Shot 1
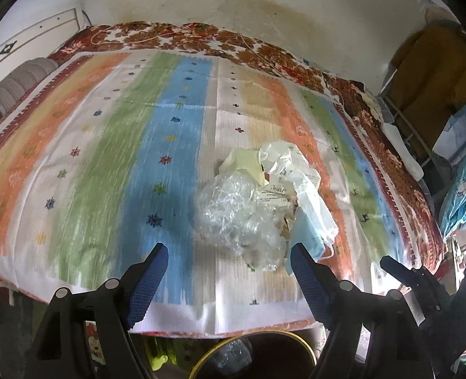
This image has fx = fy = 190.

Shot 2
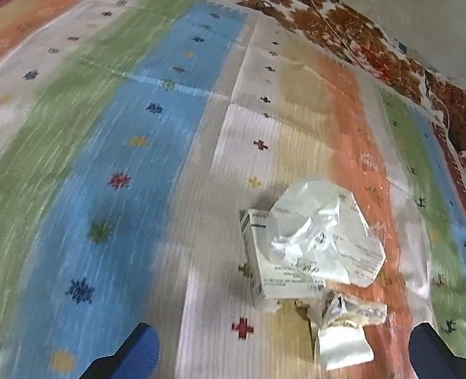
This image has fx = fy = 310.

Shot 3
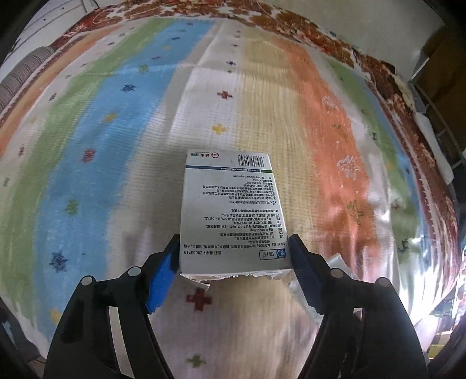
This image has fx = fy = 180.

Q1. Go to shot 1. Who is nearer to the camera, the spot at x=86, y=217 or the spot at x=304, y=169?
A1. spot at x=86, y=217

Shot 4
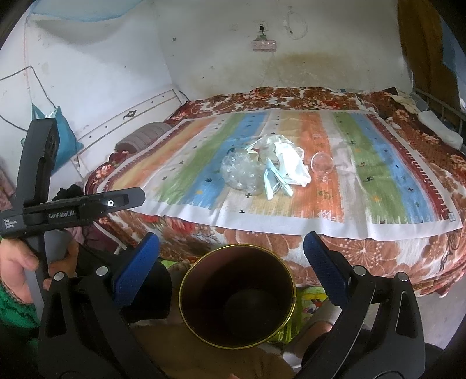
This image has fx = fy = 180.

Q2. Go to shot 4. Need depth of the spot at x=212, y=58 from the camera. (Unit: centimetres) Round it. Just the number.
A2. 125

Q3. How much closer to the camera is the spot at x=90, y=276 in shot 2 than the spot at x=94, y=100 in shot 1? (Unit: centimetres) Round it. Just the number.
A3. 12

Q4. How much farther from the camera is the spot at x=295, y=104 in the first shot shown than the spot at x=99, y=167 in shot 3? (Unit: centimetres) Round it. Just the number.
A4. 49

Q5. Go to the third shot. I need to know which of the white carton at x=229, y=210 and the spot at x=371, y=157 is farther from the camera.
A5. spot at x=371, y=157

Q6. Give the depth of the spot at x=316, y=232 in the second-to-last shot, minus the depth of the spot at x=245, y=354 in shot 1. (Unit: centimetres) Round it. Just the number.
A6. -16

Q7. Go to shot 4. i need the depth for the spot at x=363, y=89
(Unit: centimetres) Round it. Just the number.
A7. 92

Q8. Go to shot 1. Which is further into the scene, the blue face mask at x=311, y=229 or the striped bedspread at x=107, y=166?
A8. striped bedspread

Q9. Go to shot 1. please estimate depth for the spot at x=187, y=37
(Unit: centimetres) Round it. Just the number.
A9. 73

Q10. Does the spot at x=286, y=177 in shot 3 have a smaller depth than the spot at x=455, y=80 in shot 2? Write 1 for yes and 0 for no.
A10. 1

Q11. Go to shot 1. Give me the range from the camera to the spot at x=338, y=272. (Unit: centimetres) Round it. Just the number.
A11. 29

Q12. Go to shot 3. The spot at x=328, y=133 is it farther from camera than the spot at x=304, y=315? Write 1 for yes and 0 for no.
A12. 1

